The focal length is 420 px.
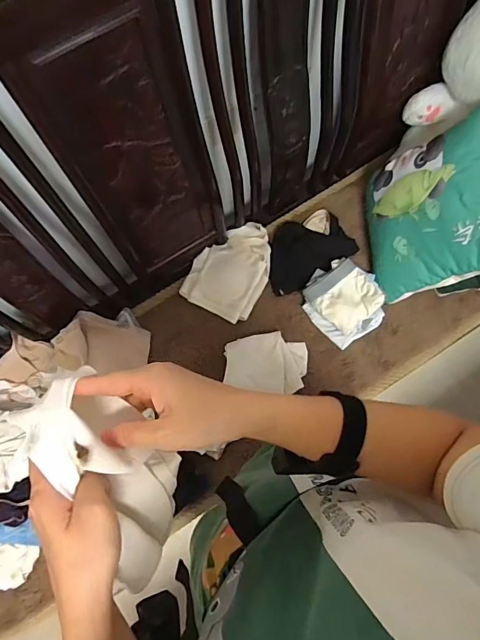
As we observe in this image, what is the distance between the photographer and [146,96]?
2.123 ft

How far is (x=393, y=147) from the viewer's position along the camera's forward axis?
1103mm

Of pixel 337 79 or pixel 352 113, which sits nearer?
pixel 337 79

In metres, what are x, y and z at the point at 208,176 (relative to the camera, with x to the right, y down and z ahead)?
(-0.062, -0.282, 0.843)

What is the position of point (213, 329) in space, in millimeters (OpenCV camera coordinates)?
(-63, 26, 1013)

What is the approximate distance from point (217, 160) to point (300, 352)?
0.48m

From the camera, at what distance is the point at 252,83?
80.4 cm

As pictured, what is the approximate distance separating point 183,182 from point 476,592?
77.4 centimetres

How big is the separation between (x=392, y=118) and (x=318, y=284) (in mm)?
443

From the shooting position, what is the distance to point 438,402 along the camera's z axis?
1519 millimetres

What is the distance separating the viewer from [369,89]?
0.91 metres

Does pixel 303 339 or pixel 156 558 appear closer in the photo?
pixel 156 558

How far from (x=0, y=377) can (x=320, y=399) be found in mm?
854

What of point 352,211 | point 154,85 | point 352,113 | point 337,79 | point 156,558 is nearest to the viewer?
point 156,558

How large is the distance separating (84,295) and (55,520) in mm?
715

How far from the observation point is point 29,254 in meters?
0.77

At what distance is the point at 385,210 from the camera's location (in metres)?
0.99

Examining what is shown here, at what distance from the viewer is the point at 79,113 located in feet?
2.00

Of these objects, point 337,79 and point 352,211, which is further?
point 352,211

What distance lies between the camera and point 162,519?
1.197 feet

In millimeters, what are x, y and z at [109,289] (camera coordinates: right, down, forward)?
(-313, -71, 1011)

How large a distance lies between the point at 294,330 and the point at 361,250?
27.8 centimetres

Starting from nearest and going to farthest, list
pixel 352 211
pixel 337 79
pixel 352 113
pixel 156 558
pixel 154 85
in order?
pixel 156 558, pixel 154 85, pixel 337 79, pixel 352 113, pixel 352 211
